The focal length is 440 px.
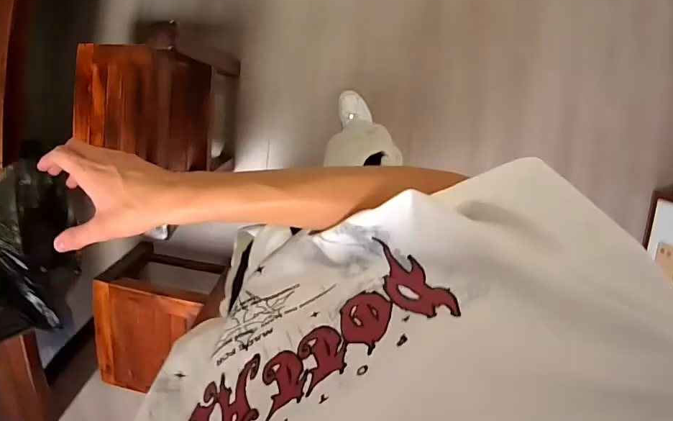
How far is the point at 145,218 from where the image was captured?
366mm

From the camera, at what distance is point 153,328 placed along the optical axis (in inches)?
50.83

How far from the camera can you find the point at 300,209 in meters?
0.37

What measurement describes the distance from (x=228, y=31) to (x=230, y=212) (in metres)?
1.33

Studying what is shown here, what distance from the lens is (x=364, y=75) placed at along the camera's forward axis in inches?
60.04

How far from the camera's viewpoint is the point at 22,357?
3.399 feet

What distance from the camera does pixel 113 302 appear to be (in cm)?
126.0

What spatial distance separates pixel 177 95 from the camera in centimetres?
107.6

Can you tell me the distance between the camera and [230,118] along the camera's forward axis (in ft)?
5.10

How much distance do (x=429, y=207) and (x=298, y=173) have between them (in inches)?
4.60

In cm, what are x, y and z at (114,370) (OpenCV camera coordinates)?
(-76.2, 57.5, 133.6)

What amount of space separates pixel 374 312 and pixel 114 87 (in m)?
1.12

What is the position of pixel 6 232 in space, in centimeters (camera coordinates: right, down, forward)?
(-33.4, 3.2, 35.9)

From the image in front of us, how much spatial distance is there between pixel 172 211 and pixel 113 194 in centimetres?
5.9

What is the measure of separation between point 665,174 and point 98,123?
7.678 ft

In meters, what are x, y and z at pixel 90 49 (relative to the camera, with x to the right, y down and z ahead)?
(-0.712, -0.444, 1.069)

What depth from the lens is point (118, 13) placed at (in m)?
1.41
